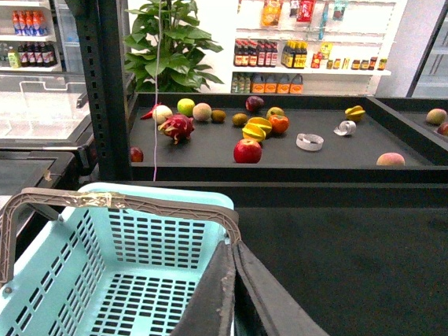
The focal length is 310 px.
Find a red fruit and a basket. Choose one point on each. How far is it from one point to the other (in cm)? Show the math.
Red fruit: at (247, 151), depth ~ 105.2 cm
Basket: at (100, 288), depth ~ 61.2 cm
Difference in the image plane ~ 48.3 cm
Depth difference = 105.2 - 61.2 = 44.0 cm
Straight-line distance = sqrt(difference in the image plane**2 + depth difference**2) = sqrt(48.3**2 + 44.0**2) = 65.3 cm
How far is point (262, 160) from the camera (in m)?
1.125
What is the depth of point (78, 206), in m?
0.359
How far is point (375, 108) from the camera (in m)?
1.518
